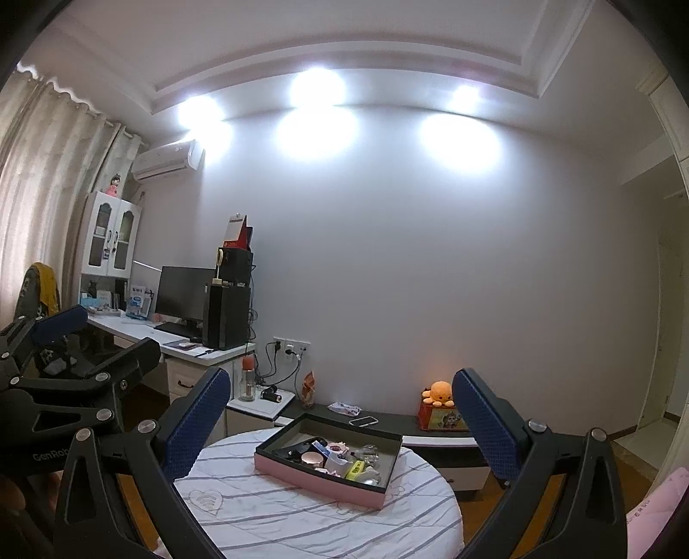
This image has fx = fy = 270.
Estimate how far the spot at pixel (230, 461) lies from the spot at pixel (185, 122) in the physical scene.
Around 2.68 m, point to point.
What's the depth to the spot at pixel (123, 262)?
The camera is 1.83 m from the spot at pixel (123, 262).
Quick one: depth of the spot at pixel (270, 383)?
1.65 m.
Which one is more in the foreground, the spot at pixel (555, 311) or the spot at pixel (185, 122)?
That would be the spot at pixel (555, 311).
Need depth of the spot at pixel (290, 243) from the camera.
It's roughly 1.68 m from the lens.
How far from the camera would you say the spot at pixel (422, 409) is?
The spot at pixel (422, 409) sits about 1.39 m away.
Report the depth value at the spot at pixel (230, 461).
The camera is 0.46 m from the spot at pixel (230, 461).
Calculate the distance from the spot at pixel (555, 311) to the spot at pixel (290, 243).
~1.88 m
